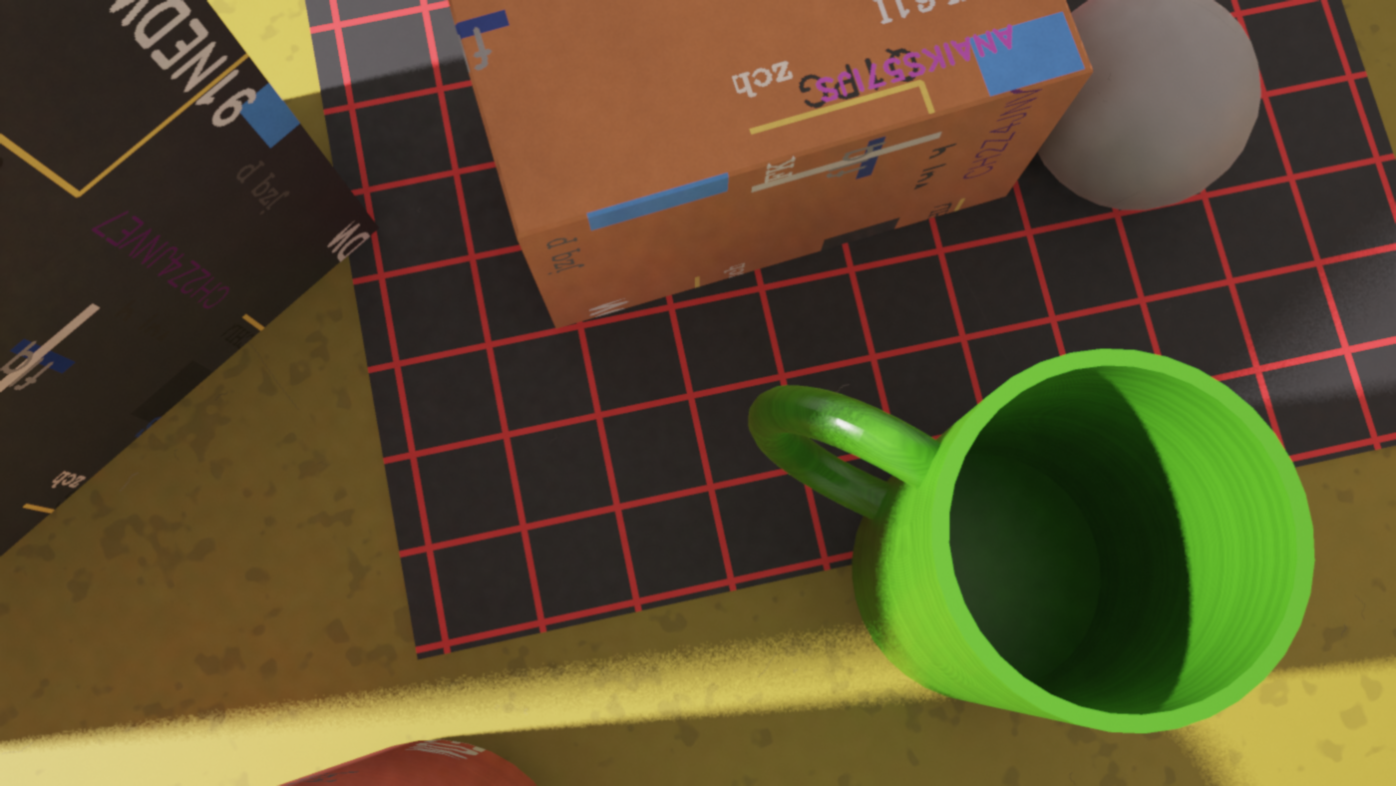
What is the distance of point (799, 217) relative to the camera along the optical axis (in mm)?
314

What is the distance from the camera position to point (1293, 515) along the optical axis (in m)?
0.223

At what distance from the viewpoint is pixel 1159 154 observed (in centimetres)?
30.7

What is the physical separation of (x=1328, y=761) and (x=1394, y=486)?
2.93 inches

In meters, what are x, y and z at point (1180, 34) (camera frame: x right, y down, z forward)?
(0.114, -0.085, 0.302)

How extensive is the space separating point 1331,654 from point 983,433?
118 mm

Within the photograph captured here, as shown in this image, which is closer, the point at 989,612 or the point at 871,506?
the point at 871,506

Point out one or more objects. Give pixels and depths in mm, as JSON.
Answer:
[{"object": "ball", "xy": [1155, 103], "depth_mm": 302}]

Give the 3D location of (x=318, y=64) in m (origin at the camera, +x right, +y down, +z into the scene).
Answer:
(-0.107, -0.092, 0.360)

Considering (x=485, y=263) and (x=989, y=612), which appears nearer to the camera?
(x=989, y=612)

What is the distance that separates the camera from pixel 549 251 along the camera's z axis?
0.926 feet

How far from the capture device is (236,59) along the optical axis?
0.804 ft

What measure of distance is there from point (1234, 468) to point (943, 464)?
5.9cm

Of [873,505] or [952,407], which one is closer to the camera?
[873,505]

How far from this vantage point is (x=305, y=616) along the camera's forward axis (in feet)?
1.087

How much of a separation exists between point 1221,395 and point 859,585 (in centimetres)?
11.8

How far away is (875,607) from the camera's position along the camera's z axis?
30.1 centimetres

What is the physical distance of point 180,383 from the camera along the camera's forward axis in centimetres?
33.3
